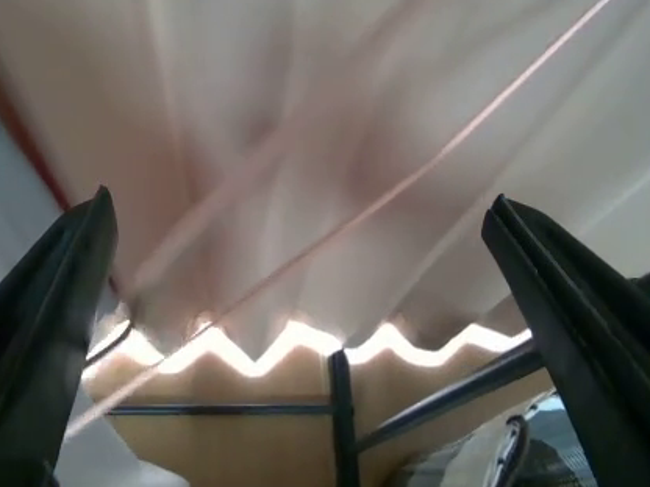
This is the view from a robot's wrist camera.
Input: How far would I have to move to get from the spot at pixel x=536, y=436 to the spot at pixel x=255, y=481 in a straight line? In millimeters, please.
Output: approx. 468 mm
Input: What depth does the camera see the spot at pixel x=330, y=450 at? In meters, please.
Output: approx. 0.948 m
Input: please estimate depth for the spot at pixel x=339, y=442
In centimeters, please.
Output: approx. 95.2 cm
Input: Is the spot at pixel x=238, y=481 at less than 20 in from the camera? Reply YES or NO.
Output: NO
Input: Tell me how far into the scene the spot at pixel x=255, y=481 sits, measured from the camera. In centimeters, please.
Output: approx. 89.7 cm
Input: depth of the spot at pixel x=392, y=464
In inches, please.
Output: approx. 36.9 in
